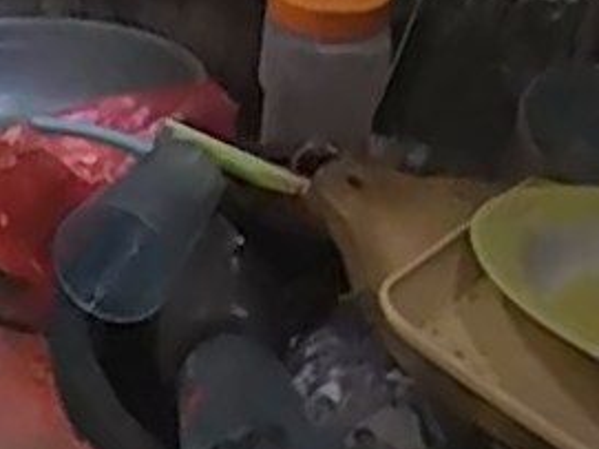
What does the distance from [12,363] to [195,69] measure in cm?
37.3

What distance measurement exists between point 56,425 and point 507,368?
17.00 inches

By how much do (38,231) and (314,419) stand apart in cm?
43.3

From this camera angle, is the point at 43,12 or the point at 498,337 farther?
the point at 43,12

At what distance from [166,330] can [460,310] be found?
0.567ft

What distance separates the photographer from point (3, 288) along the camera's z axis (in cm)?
111.1

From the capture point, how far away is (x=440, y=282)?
0.704 meters

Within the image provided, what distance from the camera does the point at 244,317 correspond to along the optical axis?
28.74 inches

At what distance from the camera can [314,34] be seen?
1034mm

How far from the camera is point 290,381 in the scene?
0.697m

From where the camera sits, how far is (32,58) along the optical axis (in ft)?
4.373

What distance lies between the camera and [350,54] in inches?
38.87

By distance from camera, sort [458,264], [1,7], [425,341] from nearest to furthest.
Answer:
[425,341], [458,264], [1,7]

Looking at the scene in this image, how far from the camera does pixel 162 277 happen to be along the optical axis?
78.0cm

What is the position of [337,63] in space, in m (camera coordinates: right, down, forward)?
(0.028, -0.124, 1.003)

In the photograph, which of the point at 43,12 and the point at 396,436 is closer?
the point at 396,436

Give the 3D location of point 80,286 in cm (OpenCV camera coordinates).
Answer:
(-13.7, 3.9, 80.9)

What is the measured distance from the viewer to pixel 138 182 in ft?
2.752

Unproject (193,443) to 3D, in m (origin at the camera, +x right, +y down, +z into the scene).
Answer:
(-0.054, 0.111, 0.665)

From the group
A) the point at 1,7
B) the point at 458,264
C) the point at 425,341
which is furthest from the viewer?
the point at 1,7

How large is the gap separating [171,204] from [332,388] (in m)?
0.196

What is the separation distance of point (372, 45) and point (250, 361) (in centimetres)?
38.1

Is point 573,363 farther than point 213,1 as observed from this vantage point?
No
